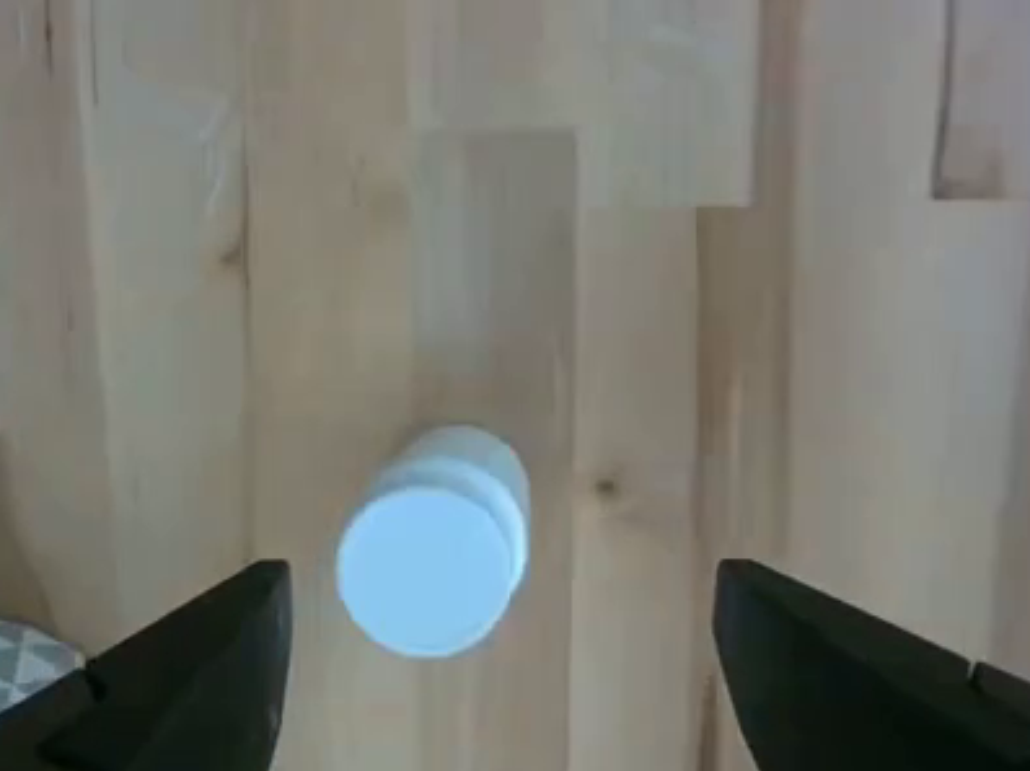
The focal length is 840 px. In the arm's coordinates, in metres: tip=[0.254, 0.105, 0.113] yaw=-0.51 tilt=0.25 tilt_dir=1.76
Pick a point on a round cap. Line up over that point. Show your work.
Round cap: pixel (428, 560)
Where the gripper would land: (553, 458)
Gap right in the picture: about -0.022 m
Gap up in the picture: about -0.009 m
Picture right, in the arm's axes = (cos(yaw), sin(yaw)) = (cos(-0.51), sin(-0.51)) = (0.873, -0.488)
Picture up, in the arm's axes = (-sin(yaw), cos(yaw)) = (0.488, 0.873)
Move = gap right * picture right + gap up * picture up = -0.022 * (0.873, -0.488) + (-0.009) * (0.488, 0.873) = (-0.024, 0.003) m
Goal = tip + move = (0.254, 0.105) + (-0.024, 0.003) = (0.230, 0.108) m
Length of the move = sqrt((-0.024)^2 + 0.003^2) = 0.024 m
Lined up before moving (within 0.02 m)? 0.024 >= 0.02, so no
